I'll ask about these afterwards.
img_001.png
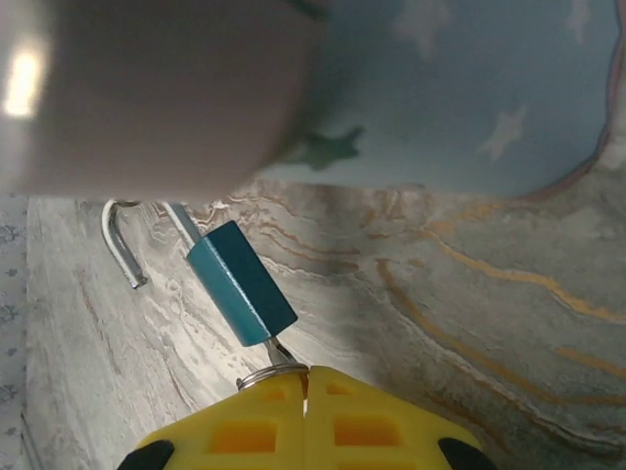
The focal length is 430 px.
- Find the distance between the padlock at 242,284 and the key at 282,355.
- Best guess: 0.019 meters.
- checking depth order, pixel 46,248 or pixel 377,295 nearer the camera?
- Pixel 377,295, by the look of it.
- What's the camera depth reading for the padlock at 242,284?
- The camera is 0.087 meters from the padlock at 242,284.
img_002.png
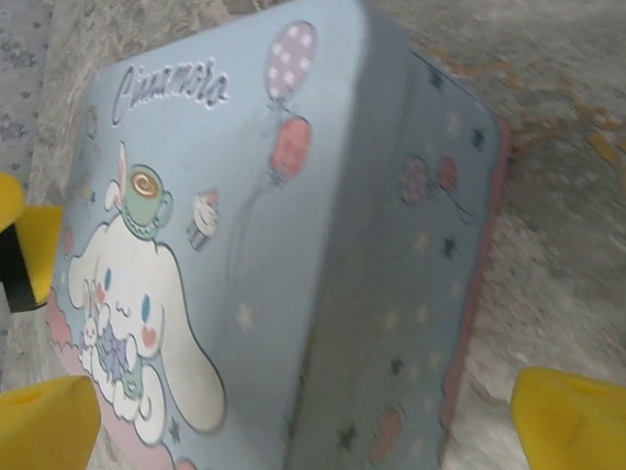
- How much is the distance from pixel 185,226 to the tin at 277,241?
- My estimate is 0.038 meters.
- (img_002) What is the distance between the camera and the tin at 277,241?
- It's roughly 0.088 meters from the lens.
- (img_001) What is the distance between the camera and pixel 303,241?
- I'd estimate 0.119 meters.
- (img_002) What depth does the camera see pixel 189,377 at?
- Estimated at 0.106 meters.
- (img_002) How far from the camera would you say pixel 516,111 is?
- Pixel 516,111 sits about 0.131 meters away.
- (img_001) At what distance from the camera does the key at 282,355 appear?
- 0.094 meters or so.
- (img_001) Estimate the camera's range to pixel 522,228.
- The depth is 0.074 meters.
